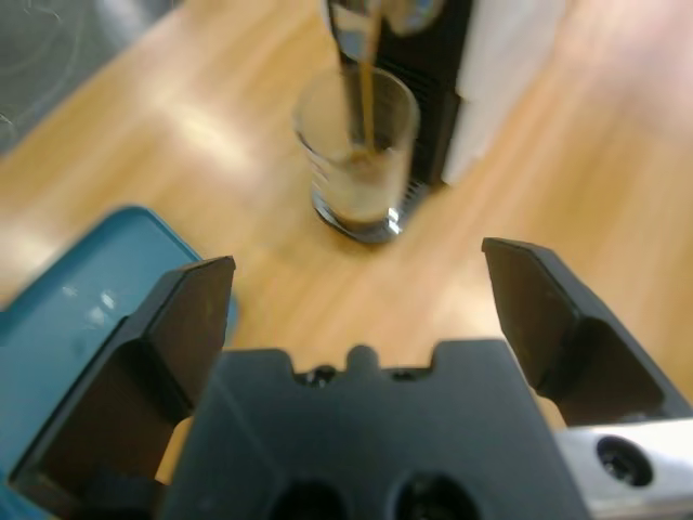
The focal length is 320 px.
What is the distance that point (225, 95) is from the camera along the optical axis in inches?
13.59

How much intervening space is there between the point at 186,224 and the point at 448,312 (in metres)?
0.247

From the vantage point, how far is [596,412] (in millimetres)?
71

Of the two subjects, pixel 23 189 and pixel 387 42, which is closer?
pixel 387 42

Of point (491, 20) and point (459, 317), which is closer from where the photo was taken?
point (491, 20)

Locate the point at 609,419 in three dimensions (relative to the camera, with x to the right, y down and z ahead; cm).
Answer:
(5.4, 3.0, 6.8)

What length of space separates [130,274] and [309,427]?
30.4 centimetres

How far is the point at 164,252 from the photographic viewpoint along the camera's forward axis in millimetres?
288

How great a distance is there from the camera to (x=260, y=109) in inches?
13.24

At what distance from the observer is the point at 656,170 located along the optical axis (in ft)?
0.940

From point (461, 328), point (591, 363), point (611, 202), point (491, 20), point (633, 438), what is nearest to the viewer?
point (633, 438)

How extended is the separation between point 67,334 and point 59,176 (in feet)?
0.567

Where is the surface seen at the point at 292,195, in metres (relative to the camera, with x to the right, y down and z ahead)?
(-0.057, -0.080, 0.301)

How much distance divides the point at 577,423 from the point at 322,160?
0.539ft

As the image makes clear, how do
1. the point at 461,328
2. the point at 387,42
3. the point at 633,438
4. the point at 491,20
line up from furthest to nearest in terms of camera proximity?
the point at 461,328 > the point at 387,42 > the point at 491,20 > the point at 633,438

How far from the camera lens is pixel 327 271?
0.902 ft

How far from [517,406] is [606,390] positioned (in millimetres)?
37

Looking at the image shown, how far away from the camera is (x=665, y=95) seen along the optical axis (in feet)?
1.028

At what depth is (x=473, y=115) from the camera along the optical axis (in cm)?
21.6

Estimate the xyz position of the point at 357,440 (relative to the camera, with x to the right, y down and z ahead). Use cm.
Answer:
(0.1, 2.2, 4.5)

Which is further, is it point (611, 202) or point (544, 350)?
point (611, 202)

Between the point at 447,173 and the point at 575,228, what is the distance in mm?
119

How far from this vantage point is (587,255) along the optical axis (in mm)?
265
